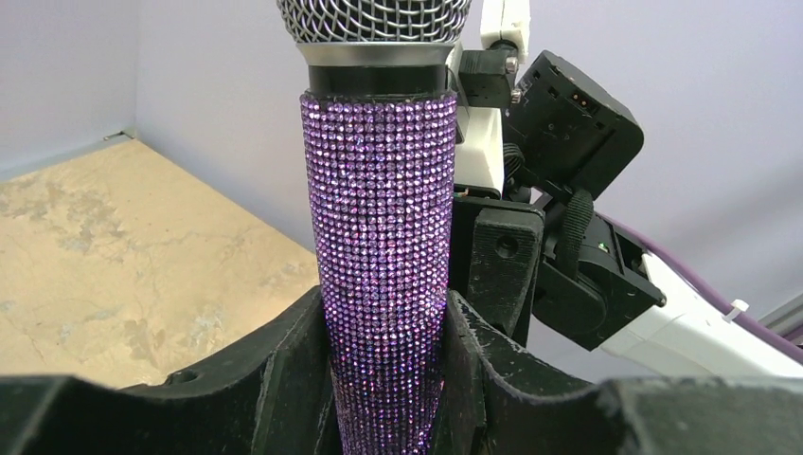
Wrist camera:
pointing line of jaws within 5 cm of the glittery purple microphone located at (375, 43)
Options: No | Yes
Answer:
No
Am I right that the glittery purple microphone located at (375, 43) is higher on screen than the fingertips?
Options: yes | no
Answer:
yes
